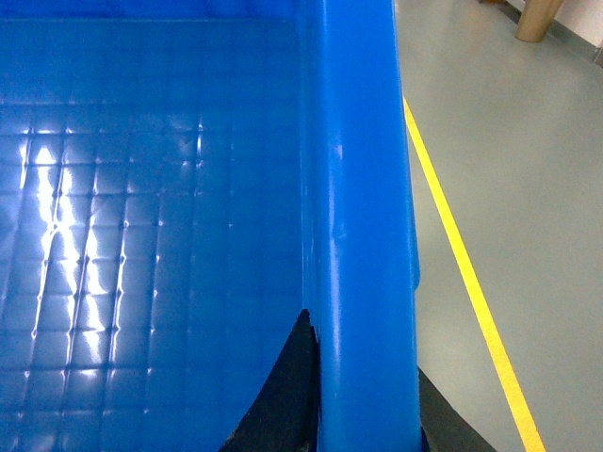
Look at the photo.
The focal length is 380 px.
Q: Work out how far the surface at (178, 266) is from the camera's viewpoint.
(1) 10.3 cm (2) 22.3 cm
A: (2)
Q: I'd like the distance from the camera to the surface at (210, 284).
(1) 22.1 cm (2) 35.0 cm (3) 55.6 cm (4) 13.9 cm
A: (1)
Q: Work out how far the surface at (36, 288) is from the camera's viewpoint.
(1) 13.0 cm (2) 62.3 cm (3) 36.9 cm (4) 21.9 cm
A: (4)
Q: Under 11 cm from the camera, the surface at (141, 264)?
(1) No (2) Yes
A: (1)
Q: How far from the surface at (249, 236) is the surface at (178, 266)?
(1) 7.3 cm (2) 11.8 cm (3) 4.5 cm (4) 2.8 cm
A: (3)
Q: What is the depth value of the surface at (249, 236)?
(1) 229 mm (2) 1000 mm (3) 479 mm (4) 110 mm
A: (1)
